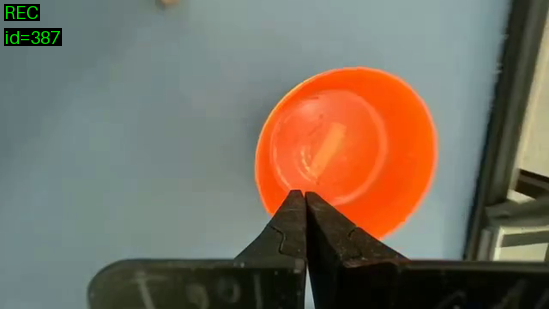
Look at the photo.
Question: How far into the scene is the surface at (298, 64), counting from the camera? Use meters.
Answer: 0.217 meters.

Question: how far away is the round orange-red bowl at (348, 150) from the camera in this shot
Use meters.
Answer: 0.209 meters.

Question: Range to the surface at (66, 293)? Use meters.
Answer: 0.227 meters.

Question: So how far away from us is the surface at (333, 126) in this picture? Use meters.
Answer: 0.205 meters.

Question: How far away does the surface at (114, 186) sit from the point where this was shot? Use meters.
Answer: 0.215 meters.

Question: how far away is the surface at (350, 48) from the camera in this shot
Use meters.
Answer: 0.221 meters.

